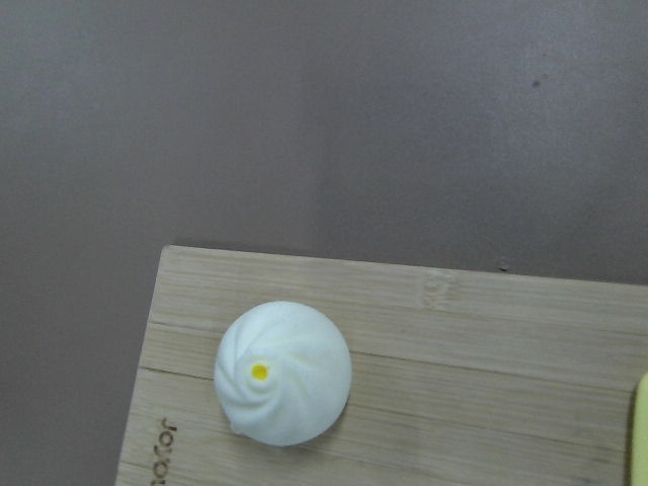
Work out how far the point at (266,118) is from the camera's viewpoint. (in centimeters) Approx. 27.4 cm
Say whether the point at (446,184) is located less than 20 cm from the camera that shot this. Nope
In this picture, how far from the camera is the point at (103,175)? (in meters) Approx. 0.297 m
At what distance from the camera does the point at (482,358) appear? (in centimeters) Approx. 20.1 cm
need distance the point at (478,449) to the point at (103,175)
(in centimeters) Approx. 26.2 cm
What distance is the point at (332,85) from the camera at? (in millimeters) Approx. 267 mm
